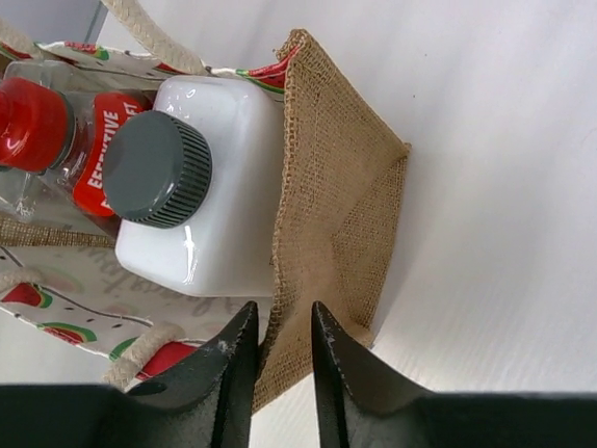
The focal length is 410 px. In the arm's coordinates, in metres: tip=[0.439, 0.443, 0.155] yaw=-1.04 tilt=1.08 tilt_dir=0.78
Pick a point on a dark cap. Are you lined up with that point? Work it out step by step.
Dark cap: pixel (156, 165)
Spot straight below the gripper: (367, 311)
Error right in the image ≈ -0.020 m
Error up in the image ≈ 0.041 m
Image right, in the arm's axes = (cos(yaw), sin(yaw)) = (cos(-1.04), sin(-1.04)) = (0.506, -0.862)
Image up, in the arm's axes = (-sin(yaw), cos(yaw)) = (0.862, 0.506)
Move = error right × image right + error up × image up = -0.020 × (0.506, -0.862) + 0.041 × (0.862, 0.506) = (0.025, 0.038) m
New position = tip + move = (0.439, 0.443) + (0.025, 0.038) = (0.464, 0.481) m
Distance to move = √(0.025² + 0.038²) = 0.045 m
Lined up (within 0.02 m)? 0.045 ≥ 0.02, so no
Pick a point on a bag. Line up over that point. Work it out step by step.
Bag: pixel (343, 168)
Spot straight below the gripper: (367, 311)
Error right in the image ≈ 0.014 m (as if seen from straight overhead; perspective puts the point's pixel left of the landing spot)
Error up in the image ≈ 0.060 m
Image right, in the arm's axes = (cos(yaw), sin(yaw)) = (cos(-1.04), sin(-1.04)) = (0.506, -0.862)
Image up, in the arm's axes = (-sin(yaw), cos(yaw)) = (0.862, 0.506)
Move = error right × image right + error up × image up = 0.014 × (0.506, -0.862) + 0.060 × (0.862, 0.506) = (0.059, 0.018) m
New position = tip + move = (0.439, 0.443) + (0.059, 0.018) = (0.498, 0.461) m
Distance to move = √(0.059² + 0.018²) = 0.062 m
Lined up before moving (within 0.02 m)? 0.062 ≥ 0.02, so no
